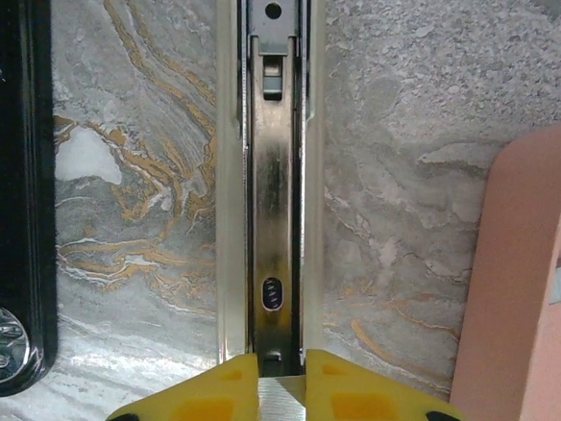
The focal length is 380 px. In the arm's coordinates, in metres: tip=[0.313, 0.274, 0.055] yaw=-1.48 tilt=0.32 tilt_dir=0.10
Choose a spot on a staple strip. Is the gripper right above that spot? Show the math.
Staple strip: pixel (281, 412)
Spot straight below the gripper: (282, 373)
Gap right in the picture ≈ -0.001 m
Gap up in the picture ≈ -0.008 m
Picture right, in the arm's axes = (cos(yaw), sin(yaw)) = (cos(-1.48), sin(-1.48)) = (0.091, -0.996)
Picture up, in the arm's axes = (-sin(yaw), cos(yaw)) = (0.996, 0.091)
Move = gap right × picture right + gap up × picture up = -0.001 × (0.091, -0.996) + (-0.008) × (0.996, 0.091) = (-0.008, 0.000) m
Target = tip + move = (0.313, 0.274) + (-0.008, 0.000) = (0.305, 0.274) m
Distance to move = √((-0.008)² + 0.000²) = 0.008 m
Lined up (within 0.02 m)? 0.008 < 0.02, so yes
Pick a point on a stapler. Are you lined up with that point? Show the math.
Stapler: pixel (277, 193)
Spot straight below the gripper: (282, 373)
Gap right in the picture ≈ -0.001 m
Gap up in the picture ≈ 0.044 m
Picture right, in the arm's axes = (cos(yaw), sin(yaw)) = (cos(-1.48), sin(-1.48)) = (0.091, -0.996)
Picture up, in the arm's axes = (-sin(yaw), cos(yaw)) = (0.996, 0.091)
Move = gap right × picture right + gap up × picture up = -0.001 × (0.091, -0.996) + 0.044 × (0.996, 0.091) = (0.044, 0.005) m
Target = tip + move = (0.313, 0.274) + (0.044, 0.005) = (0.357, 0.279) m
Distance to move = √(0.044² + 0.005²) = 0.044 m
Lined up (within 0.02 m)? 0.044 ≥ 0.02, so no
